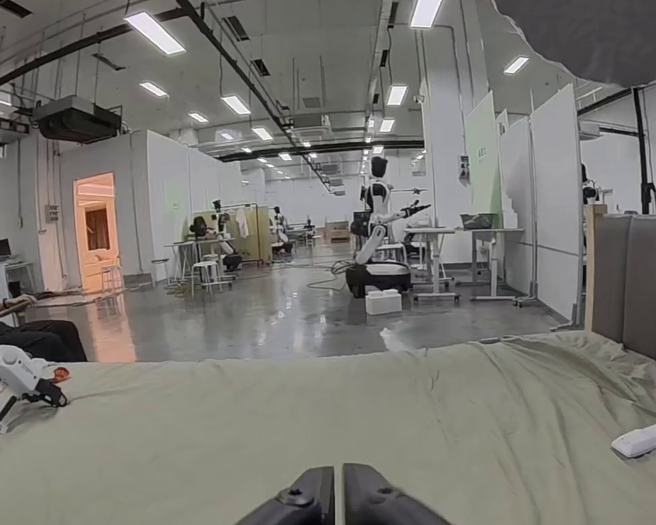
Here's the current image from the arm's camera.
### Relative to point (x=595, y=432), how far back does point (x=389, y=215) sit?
3.66m

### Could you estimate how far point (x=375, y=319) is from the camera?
3.35m

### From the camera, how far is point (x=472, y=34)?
5.47m

